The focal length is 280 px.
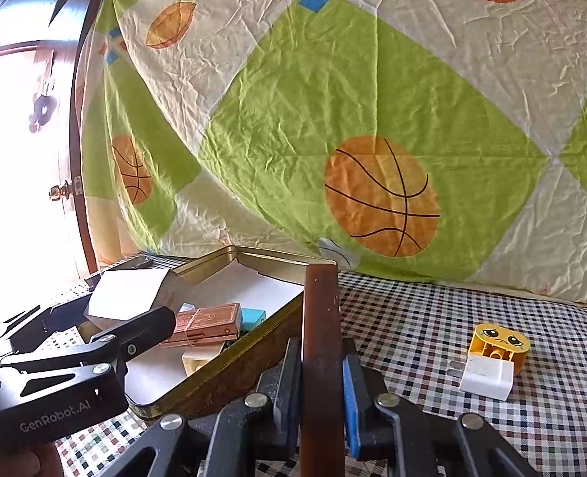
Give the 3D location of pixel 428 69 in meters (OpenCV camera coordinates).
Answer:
(0.163, -0.223, 0.276)

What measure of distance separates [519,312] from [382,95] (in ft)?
1.120

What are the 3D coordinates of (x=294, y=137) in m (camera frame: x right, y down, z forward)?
(-0.001, -0.143, 0.373)

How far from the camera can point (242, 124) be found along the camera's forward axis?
0.399 metres

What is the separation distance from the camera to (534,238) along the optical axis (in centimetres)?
26.6

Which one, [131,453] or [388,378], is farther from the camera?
[388,378]

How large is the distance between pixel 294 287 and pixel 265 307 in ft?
0.212

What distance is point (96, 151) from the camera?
0.574 metres

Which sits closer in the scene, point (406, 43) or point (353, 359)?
point (353, 359)

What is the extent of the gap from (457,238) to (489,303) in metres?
0.106

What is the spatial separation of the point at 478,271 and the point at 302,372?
33.4 centimetres

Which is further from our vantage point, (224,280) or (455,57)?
(224,280)

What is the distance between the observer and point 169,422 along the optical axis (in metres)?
0.059

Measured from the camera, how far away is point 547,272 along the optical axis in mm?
266

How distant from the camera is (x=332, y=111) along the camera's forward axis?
0.341 metres

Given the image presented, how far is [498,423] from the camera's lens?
134 mm

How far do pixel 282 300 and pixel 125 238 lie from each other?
53.0 cm

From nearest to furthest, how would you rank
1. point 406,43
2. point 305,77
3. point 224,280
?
point 406,43 < point 305,77 < point 224,280

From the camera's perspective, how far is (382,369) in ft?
0.735

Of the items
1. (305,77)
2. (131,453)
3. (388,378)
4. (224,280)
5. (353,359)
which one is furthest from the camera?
(224,280)

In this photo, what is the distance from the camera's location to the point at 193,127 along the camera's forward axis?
0.439 m

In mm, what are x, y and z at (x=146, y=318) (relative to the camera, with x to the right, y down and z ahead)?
(-78, 39, 126)

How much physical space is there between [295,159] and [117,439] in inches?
15.16
